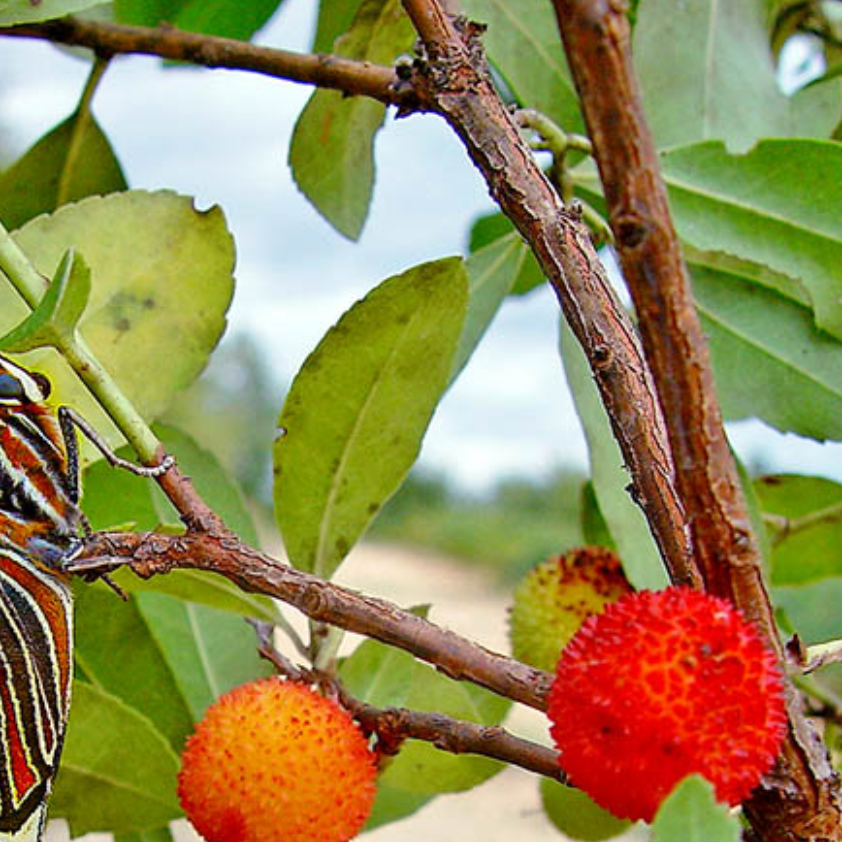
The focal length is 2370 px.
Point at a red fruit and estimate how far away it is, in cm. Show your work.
Position in the image: (666, 701)
Opposite edges: (553, 736), (777, 666)
Span in the image = √((777 - 553)² + (736 - 666)²) = 235 px
Physical span ≈ 1.7 cm
Distance = focal length · physical span / span in the image = 2370 · 1.7 / 235 = 17.1 cm
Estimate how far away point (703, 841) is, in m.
0.16
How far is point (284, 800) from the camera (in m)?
0.21
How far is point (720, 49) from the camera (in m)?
0.26
